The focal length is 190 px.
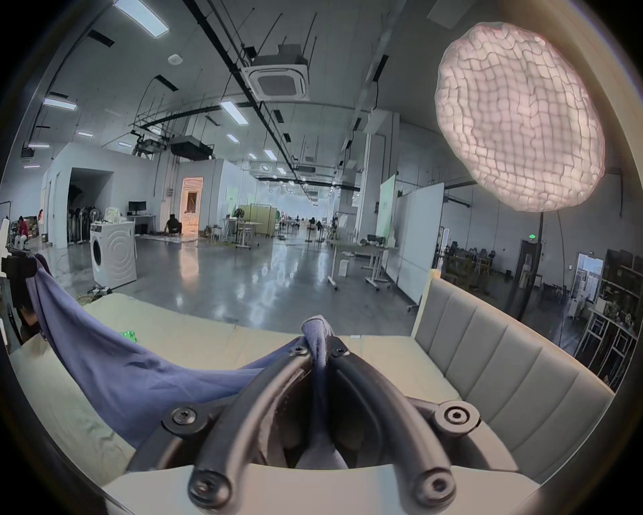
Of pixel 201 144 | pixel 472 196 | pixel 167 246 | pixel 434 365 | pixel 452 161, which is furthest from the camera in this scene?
pixel 472 196

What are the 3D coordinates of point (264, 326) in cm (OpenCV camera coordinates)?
(-55.7, 66.6, 170.7)

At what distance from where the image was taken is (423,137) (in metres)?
5.455

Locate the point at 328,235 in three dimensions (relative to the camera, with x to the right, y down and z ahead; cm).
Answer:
(25.4, -82.6, 696.0)

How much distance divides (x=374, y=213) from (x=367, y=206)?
304mm

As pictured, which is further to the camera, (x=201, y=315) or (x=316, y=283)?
(x=316, y=283)

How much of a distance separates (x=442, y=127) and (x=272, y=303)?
232.4 centimetres

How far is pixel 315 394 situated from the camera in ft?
0.265

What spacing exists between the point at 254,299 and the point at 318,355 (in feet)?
7.787

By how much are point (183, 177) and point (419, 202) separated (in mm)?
7894

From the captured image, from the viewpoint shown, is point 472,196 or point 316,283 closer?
point 316,283

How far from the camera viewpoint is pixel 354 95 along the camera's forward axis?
411.8 centimetres

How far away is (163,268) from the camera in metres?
2.692

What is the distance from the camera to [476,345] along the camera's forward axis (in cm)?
48.0

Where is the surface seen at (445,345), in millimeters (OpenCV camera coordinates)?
(528, 372, 643)

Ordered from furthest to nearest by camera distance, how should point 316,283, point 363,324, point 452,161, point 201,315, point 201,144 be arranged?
point 452,161 > point 201,144 > point 316,283 > point 363,324 > point 201,315

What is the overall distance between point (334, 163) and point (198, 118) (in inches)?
225.31

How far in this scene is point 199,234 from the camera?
19.923 ft

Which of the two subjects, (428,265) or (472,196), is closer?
(428,265)

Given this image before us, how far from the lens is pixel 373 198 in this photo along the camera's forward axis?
5.524m

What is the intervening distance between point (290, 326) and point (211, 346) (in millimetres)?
1175

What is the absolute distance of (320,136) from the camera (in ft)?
21.160

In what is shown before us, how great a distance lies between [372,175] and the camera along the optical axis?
5412mm
